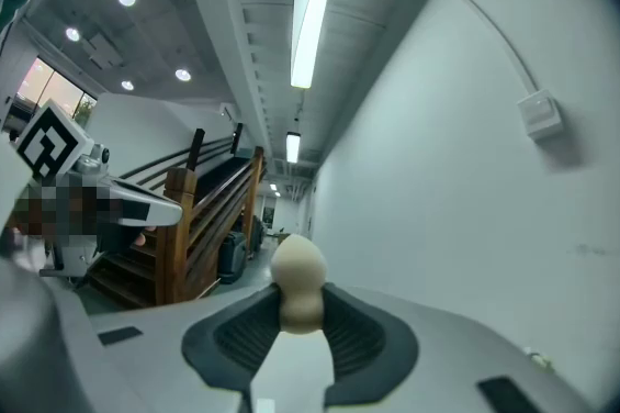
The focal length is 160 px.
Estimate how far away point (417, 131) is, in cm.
60.1
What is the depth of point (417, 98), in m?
0.589
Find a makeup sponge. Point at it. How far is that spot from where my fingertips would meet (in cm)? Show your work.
Where the fingertips would meet: pixel (293, 279), depth: about 10.7 cm
Makeup sponge: pixel (300, 287), depth: about 9.6 cm
Ahead = object depth - fingertip depth = 9.6 - 10.7 = -1.1 cm
Right of the fingertips: about 0.5 cm
Down from the fingertips: about 0.0 cm
Total distance = sqrt(ahead^2 + right^2 + down^2) = sqrt((-1.1)^2 + 0.5^2 + 0.0^2) = 1.2 cm
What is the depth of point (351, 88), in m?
1.636
